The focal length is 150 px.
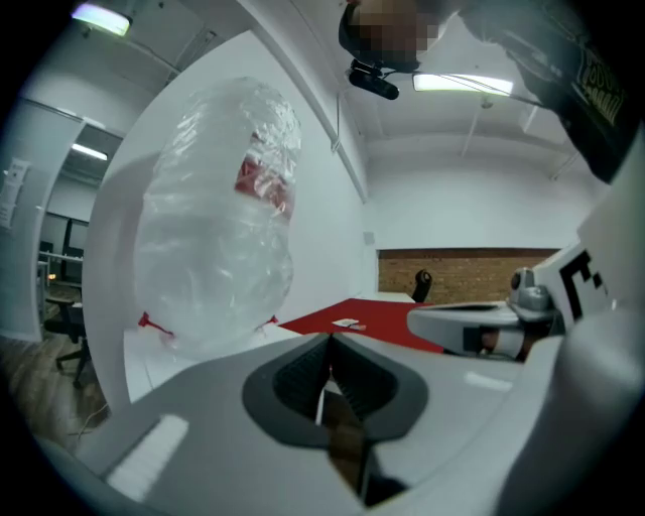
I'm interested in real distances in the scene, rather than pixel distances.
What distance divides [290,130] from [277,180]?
0.118 m

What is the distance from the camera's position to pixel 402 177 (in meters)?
1.994

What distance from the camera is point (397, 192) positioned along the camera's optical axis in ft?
6.583

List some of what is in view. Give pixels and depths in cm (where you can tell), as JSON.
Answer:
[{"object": "office chair", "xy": [61, 326]}, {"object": "brick wall", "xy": [463, 272], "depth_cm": 167.6}]

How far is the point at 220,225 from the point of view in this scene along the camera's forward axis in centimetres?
15.4

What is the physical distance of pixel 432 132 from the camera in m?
1.505

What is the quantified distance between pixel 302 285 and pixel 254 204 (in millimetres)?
589

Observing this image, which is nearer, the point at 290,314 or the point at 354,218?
the point at 290,314

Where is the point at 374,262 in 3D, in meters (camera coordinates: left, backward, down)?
(-0.672, -2.011, 0.063)

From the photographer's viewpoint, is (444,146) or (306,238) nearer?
(306,238)

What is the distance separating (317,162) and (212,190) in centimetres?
87.2

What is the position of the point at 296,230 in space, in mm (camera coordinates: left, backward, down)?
(129, -684, -127)

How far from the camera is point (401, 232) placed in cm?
194.9

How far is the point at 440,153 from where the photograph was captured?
1.772 metres

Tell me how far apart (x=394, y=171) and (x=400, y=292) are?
182.5 centimetres

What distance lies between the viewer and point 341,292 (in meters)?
1.207

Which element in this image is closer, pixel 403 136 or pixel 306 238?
pixel 306 238

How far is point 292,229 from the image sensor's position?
0.660 m
